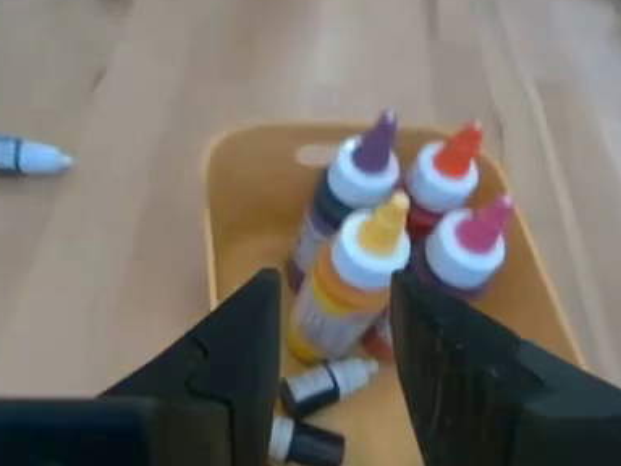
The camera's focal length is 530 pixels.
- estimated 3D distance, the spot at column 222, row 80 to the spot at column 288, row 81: 5 cm.
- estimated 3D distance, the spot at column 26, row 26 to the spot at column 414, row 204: 29 cm.
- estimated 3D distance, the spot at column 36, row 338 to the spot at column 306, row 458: 13 cm.
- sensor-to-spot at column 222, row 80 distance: 35 cm.
